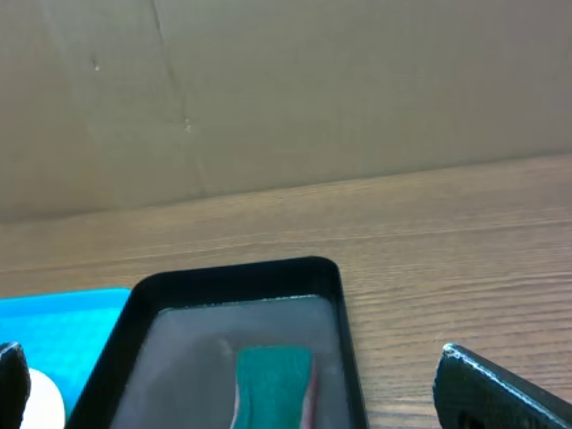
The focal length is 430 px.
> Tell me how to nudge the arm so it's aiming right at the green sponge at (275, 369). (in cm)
right: 3.0 cm; down: 14.5 cm
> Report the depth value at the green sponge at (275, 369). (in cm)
~28.6 cm
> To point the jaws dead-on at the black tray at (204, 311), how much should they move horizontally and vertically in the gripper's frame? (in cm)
left: 2.5 cm; down: 18.4 cm
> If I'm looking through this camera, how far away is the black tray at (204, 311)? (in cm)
~40.3 cm
